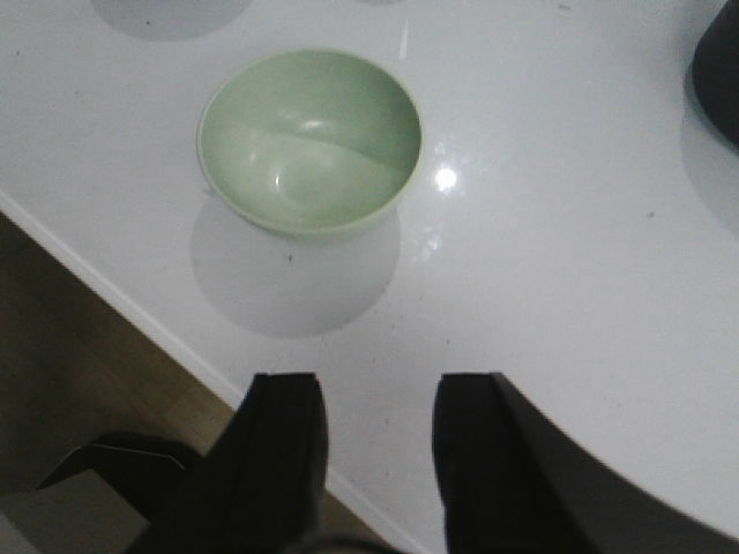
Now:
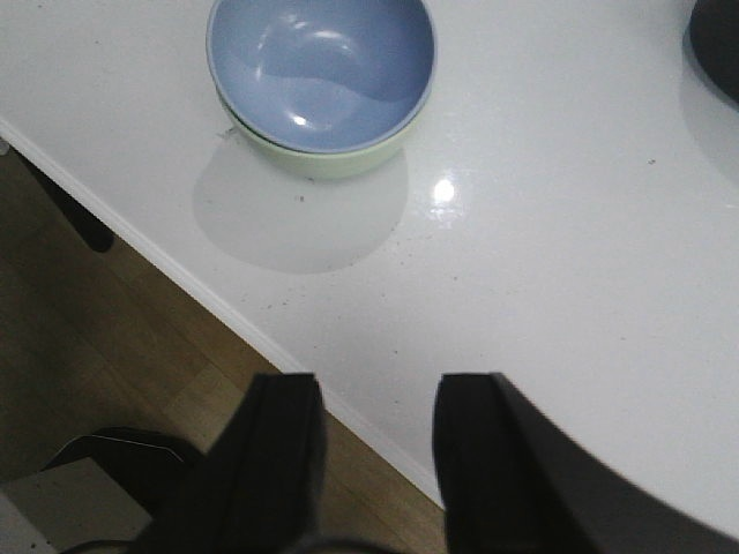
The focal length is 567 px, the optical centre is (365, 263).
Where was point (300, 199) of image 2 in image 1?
[290, 260]
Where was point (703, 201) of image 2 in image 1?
[700, 260]
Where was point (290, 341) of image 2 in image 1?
hidden
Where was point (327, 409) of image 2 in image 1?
hidden
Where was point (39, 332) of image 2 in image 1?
[40, 338]
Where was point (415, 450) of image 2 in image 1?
[404, 530]
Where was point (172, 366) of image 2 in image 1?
[172, 372]
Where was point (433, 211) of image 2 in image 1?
[425, 273]
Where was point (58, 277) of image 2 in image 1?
[57, 282]
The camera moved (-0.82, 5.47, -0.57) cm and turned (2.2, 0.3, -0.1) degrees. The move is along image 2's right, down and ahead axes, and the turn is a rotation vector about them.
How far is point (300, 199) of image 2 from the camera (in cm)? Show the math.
Same point in image 1: (290, 260)
Lens distortion: small
Corrected for the turn = (290, 260) rotated by (-2.2, -0.3, 0.1) degrees = (287, 282)
Shift in y = 282 - 199 = 83 px
Pixels from centre = 282 - 263 = 19 px
Depth = (focal length × move down - pixels from centre × move ahead) / shift = (567 × 5.47 - 19 × (-0.57)) / 83 = (3101.49 - (-10.83)) / 83 = 3112.32 / 83 = 37.5 cm
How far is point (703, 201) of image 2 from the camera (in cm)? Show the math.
Same point in image 1: (700, 260)
Lens distortion: small
Corrected for the turn = (700, 260) rotated by (-2.2, -0.3, 0.1) degrees = (696, 282)
Shift in y = 282 - 201 = 81 px
Pixels from centre = 282 - 263 = 19 px
Depth = (focal length × move down - pixels from centre × move ahead) / shift = (567 × 5.47 - 19 × (-0.57)) / 81 = (3101.49 - (-10.83)) / 81 = 3112.32 / 81 = 38.4 cm
